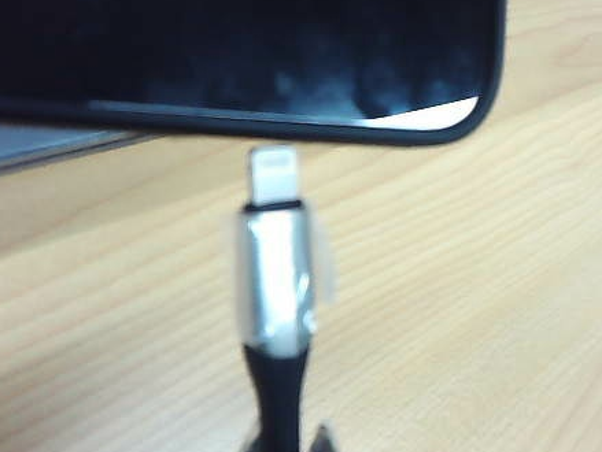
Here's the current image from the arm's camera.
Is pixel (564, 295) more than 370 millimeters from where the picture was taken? nope
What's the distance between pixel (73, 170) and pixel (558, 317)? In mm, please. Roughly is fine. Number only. 211
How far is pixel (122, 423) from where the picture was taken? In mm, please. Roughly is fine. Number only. 159
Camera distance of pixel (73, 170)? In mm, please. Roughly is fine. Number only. 168
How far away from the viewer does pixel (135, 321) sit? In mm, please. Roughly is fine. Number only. 167
